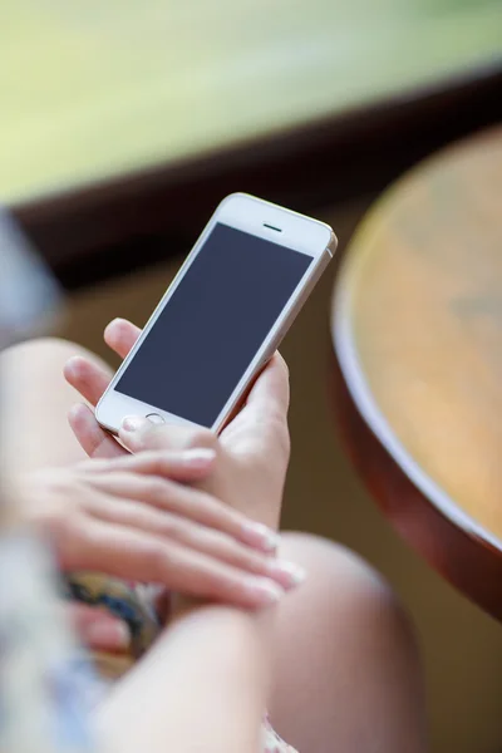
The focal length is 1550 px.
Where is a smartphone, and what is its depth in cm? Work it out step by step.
Location: (221, 316)
Edges: (116, 432), (299, 216)
Apparent span = √((299 − 116)² + (432 − 216)²) = 283 px
Real span ≈ 12.9 cm
Distance from the camera = focal length × real span / apparent span = 1550 × 12.9 / 283 = 70.7 cm
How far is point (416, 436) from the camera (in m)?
0.797
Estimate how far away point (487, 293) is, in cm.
89.7
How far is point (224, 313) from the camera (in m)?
0.707
